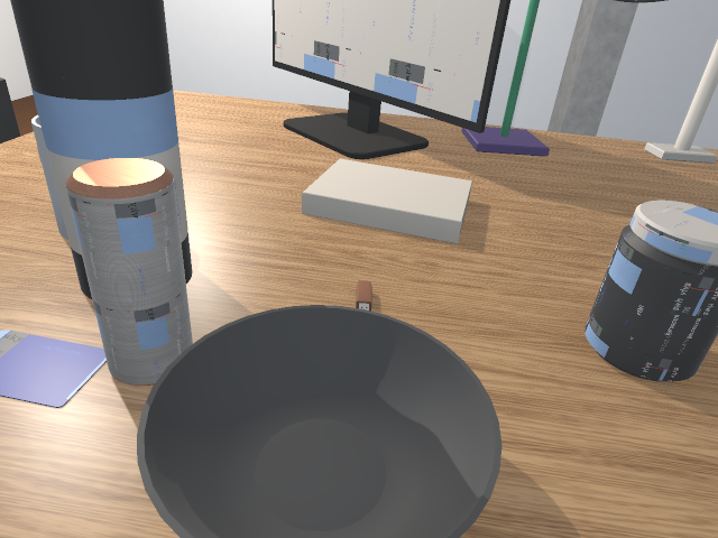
Depth estimate for the plug at (364, 295), please. No need to be exact.
40 centimeters
Okay, the point at (374, 178) versus the jar at (660, 293): which one's closer to the camera?
the jar at (660, 293)
Tell me how far into the scene the point at (633, 169) sits, measured from the camera. No need to be exact.
81 centimeters
Of the card at (45, 368) and the point at (574, 219), which lies nearer to the camera?
the card at (45, 368)
